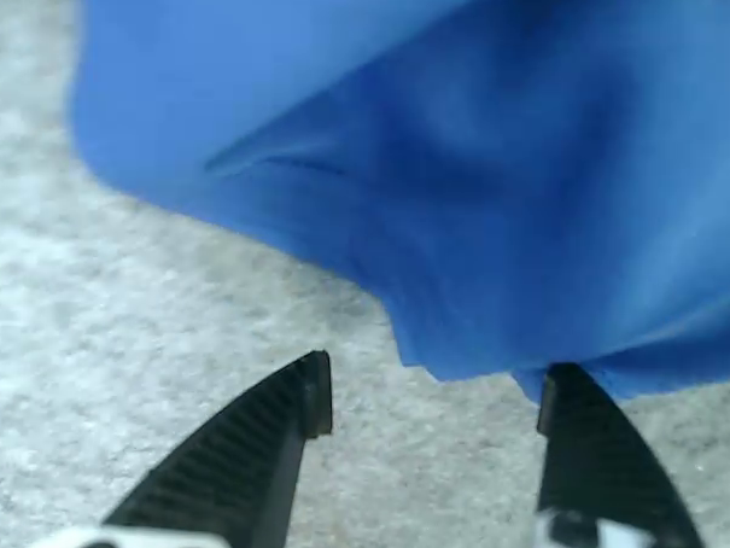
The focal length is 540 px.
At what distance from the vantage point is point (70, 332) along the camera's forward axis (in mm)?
124

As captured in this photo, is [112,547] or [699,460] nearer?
[112,547]

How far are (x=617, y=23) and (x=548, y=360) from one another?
0.077m

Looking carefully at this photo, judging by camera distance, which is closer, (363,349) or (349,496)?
(363,349)

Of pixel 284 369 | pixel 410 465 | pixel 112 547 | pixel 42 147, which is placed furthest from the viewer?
pixel 410 465

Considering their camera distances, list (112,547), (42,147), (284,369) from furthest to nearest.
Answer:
(284,369) > (42,147) > (112,547)

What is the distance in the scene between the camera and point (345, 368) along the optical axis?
0.141 meters

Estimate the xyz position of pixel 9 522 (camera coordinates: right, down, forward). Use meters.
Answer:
(-0.114, 0.079, 0.174)

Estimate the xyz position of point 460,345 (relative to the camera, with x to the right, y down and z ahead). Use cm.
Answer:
(2.4, 1.8, 13.6)

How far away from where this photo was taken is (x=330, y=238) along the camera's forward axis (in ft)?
0.369

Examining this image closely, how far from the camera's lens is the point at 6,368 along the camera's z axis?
0.422 feet

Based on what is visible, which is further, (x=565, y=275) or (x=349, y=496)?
(x=349, y=496)

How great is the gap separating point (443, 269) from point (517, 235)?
1.8 cm

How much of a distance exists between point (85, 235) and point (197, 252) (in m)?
0.021

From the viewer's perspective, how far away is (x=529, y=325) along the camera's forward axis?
5.16 inches

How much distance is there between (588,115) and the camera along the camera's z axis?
103 mm

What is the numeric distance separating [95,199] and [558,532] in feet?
0.314

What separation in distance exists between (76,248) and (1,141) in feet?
0.078

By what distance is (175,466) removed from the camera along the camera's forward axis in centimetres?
9.1

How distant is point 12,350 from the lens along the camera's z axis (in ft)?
0.410

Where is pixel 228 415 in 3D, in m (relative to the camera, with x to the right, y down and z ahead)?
(-0.026, 0.027, 0.103)

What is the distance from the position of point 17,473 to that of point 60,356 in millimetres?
56

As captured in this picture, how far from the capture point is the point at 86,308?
4.71 inches
